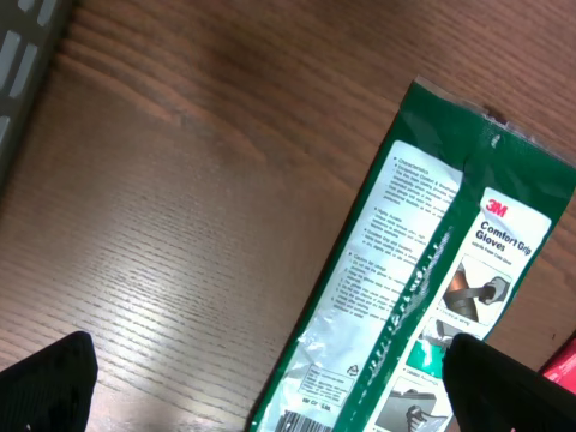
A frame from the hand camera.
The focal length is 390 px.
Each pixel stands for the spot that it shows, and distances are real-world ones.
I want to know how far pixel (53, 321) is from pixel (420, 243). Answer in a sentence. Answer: That's roughly 10 in.
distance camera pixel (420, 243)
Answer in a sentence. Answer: Its depth is about 10 in.
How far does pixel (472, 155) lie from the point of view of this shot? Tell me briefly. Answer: 10 in.
